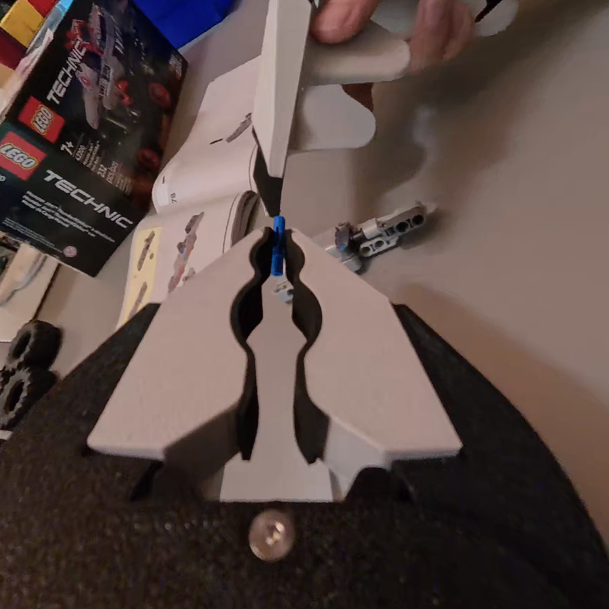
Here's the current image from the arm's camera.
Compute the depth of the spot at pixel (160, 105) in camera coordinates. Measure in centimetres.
42.4
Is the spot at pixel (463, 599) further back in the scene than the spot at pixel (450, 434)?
Nope.
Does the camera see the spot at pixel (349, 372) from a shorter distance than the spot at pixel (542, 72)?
Yep.
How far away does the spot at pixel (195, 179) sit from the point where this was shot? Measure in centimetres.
32.6
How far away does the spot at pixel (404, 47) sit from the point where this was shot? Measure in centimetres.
14.7
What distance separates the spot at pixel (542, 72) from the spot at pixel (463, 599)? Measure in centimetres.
24.6
